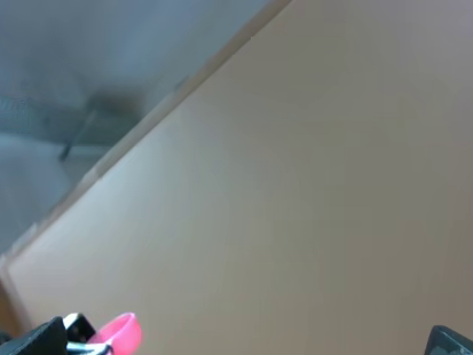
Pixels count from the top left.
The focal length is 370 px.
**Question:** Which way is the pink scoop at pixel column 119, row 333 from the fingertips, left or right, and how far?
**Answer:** 16.1 cm left.

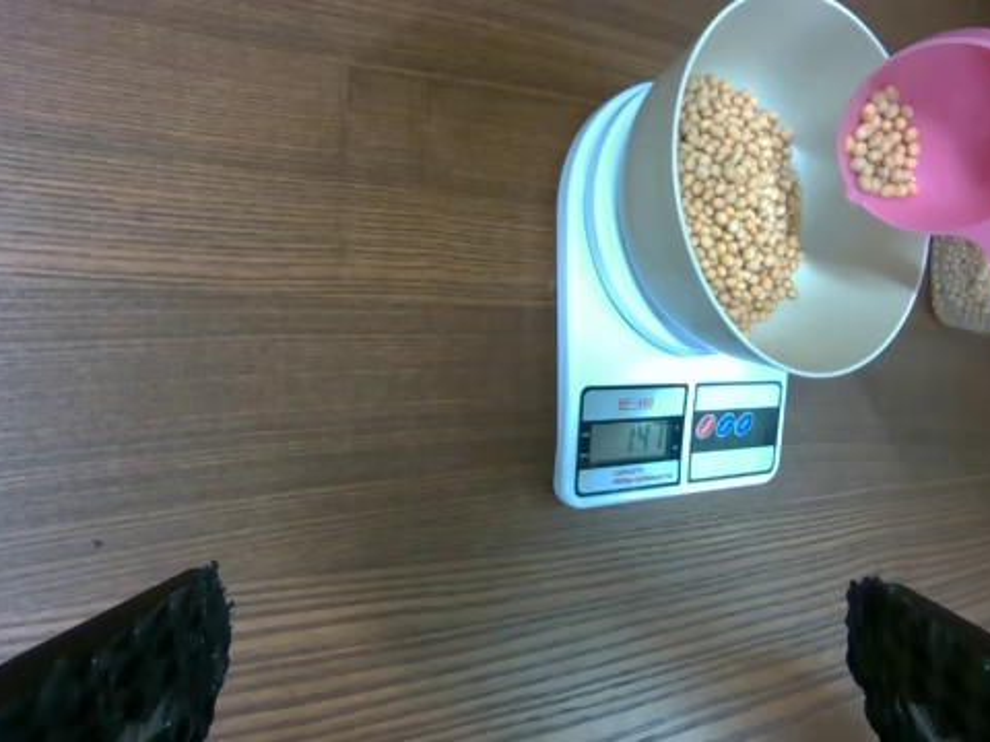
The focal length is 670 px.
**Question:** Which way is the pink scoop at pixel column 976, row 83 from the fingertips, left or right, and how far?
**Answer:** 15.2 cm right.

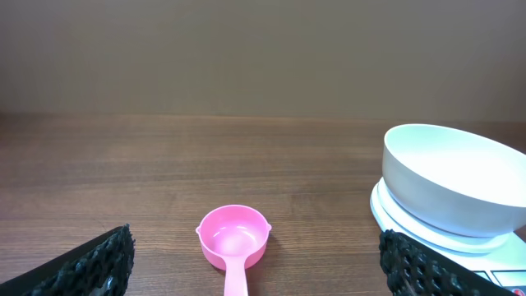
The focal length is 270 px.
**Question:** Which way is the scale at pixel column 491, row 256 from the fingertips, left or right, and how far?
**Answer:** 24.0 cm right.

